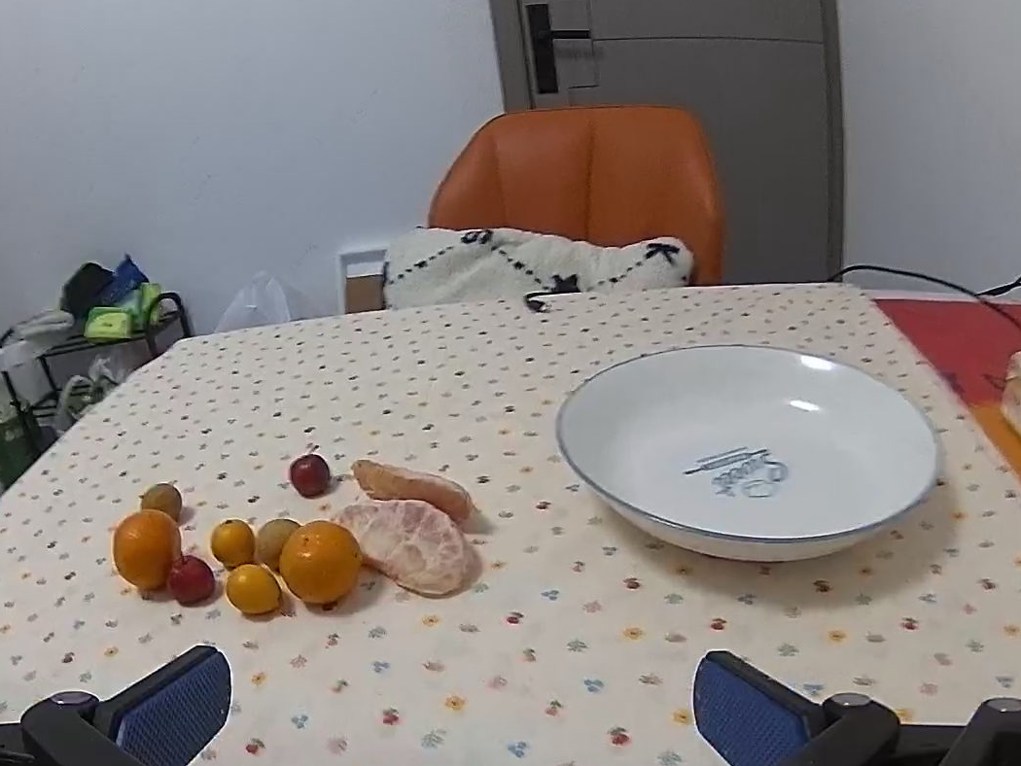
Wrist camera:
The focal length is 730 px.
To drag the white bowl at pixel [758, 455] toward the centre of the photo, which way should it be pulled, right or left?
[A] right [B] left
Answer: B
Which way should the orange at pixel [321, 556] slide to reach the nearer side edge of the photo, left or right?
[A] left [B] right
Answer: A
